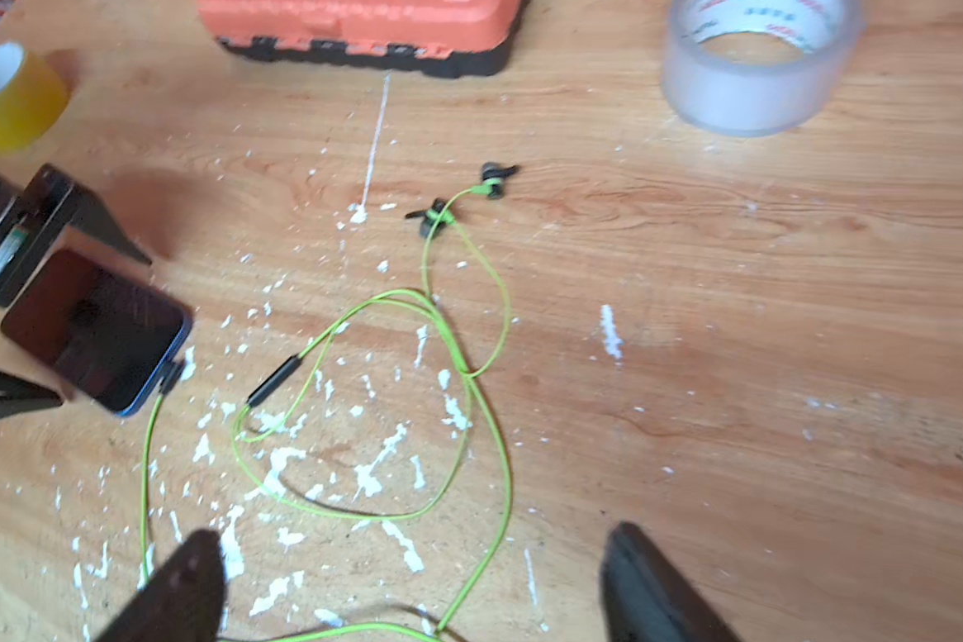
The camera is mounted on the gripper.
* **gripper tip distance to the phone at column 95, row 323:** 37.3cm.
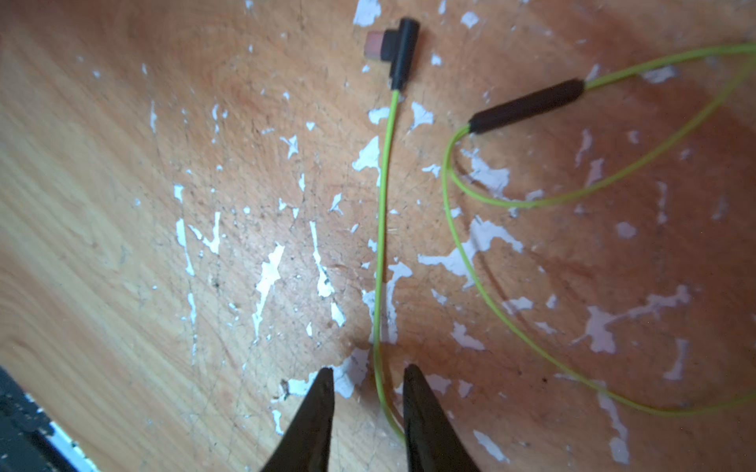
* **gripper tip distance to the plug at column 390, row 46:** 11.1cm.
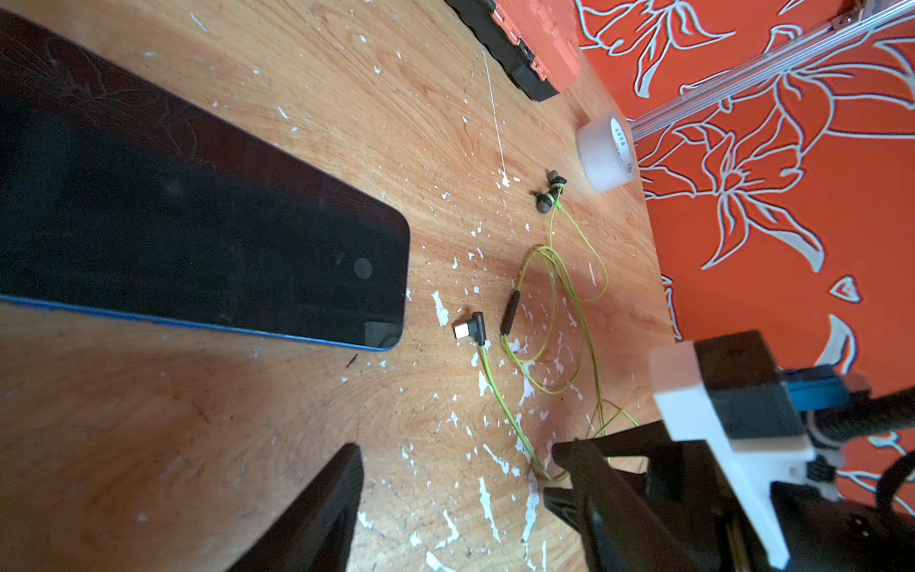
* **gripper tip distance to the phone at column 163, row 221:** 11.7cm.
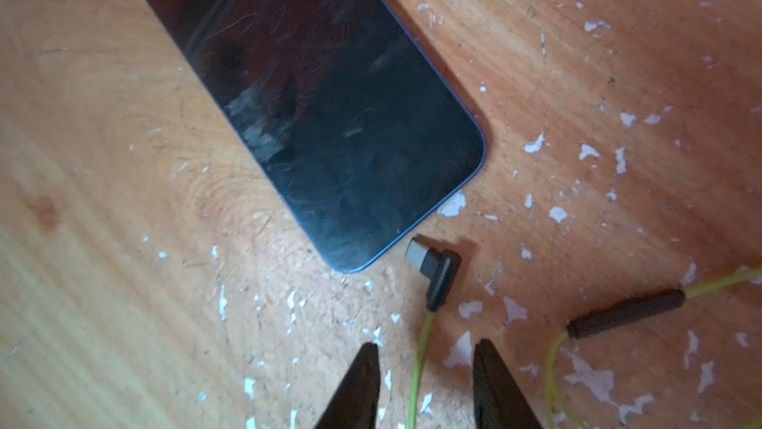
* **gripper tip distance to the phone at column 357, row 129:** 7.6cm.
